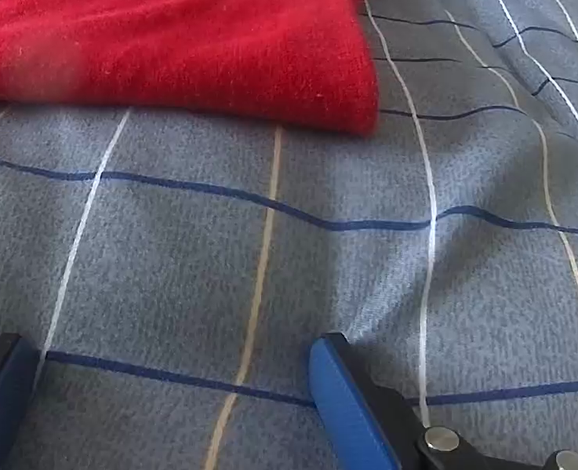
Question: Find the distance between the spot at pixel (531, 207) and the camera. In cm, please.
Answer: 13.3

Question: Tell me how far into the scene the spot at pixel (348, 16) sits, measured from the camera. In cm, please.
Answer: 15.9

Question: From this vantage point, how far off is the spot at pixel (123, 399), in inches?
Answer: 3.5

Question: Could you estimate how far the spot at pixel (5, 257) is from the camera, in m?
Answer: 0.099

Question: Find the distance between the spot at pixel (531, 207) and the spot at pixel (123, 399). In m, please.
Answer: 0.122

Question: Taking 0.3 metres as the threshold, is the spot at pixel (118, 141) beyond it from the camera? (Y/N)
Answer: N

